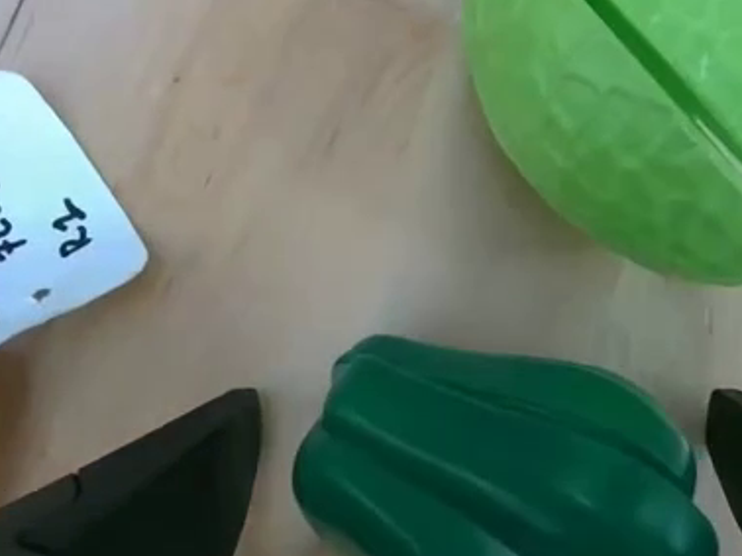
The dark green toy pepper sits 34 mm from the gripper's fingertips.
